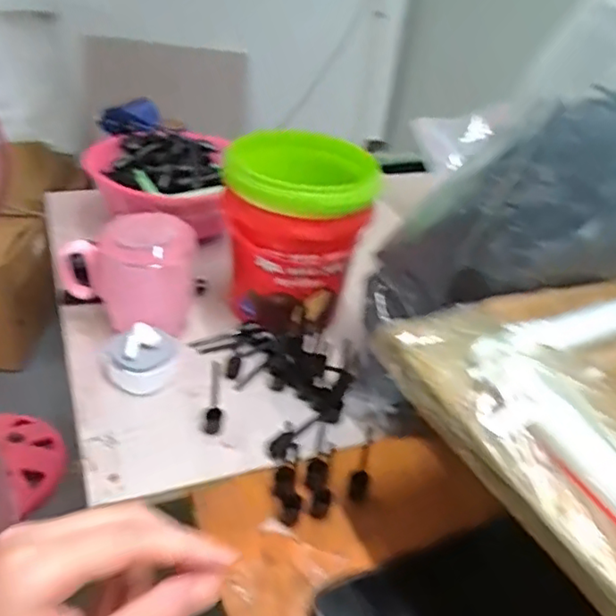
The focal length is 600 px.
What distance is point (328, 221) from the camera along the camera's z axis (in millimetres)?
488

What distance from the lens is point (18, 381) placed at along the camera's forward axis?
1545 mm

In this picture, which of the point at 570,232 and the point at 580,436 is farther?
the point at 570,232

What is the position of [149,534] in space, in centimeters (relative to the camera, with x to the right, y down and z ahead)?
(-6.4, 9.2, 24.5)

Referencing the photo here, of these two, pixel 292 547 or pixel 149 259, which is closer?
pixel 292 547

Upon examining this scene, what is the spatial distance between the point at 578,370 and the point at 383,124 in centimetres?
157.9

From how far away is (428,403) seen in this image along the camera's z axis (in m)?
0.32

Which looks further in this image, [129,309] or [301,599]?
[129,309]

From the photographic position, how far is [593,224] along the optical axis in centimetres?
40.2

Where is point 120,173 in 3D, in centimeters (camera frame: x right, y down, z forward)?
(-20.6, -14.8, 66.2)

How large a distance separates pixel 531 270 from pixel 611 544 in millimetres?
213

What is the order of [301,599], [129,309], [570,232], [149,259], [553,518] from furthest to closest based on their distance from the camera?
[129,309], [149,259], [570,232], [301,599], [553,518]

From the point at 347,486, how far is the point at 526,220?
21.1 cm

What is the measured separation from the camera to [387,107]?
176.4 centimetres

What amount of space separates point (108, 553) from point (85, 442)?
211mm

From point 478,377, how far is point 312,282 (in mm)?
235

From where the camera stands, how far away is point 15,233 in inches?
54.08

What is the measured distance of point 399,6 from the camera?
65.22 inches

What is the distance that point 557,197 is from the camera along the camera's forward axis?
15.07 inches

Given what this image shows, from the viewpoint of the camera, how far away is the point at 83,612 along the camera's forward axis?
24.6 centimetres

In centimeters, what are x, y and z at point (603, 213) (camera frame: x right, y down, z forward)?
(19.8, -6.3, 40.3)

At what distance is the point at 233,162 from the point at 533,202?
0.935 ft

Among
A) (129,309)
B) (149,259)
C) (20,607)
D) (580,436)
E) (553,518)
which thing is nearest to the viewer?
(20,607)
